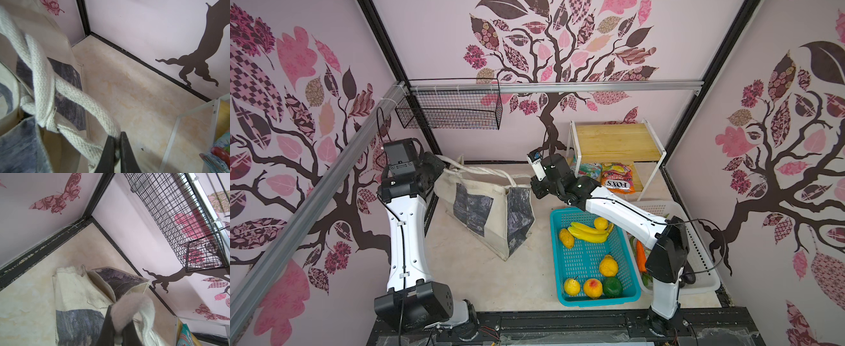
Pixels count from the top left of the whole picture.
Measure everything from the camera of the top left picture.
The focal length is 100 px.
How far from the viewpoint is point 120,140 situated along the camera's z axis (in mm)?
84

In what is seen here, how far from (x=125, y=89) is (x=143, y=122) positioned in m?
0.14

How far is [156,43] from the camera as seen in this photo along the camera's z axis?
0.41 m

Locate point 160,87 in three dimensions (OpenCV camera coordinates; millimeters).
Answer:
(200, 1, 418)

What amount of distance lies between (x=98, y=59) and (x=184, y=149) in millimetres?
477

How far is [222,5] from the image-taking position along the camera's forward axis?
236mm

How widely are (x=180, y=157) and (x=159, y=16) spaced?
44.6 centimetres

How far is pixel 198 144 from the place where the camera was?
1.045 ft

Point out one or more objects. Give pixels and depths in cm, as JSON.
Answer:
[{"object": "back wall", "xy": [147, 30], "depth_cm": 39.5}]

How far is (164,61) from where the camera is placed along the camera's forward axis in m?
0.44

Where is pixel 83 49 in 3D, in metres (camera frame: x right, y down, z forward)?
(-0.170, -0.191, 0.525)

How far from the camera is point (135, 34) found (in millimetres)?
442

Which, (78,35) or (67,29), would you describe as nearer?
(67,29)

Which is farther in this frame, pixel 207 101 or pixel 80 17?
pixel 80 17

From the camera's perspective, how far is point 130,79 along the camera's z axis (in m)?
0.44

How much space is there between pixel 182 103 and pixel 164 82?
0.10 meters

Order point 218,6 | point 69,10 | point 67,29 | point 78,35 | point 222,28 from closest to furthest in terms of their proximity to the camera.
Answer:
point 218,6, point 222,28, point 69,10, point 67,29, point 78,35

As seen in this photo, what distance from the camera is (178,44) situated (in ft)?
1.18
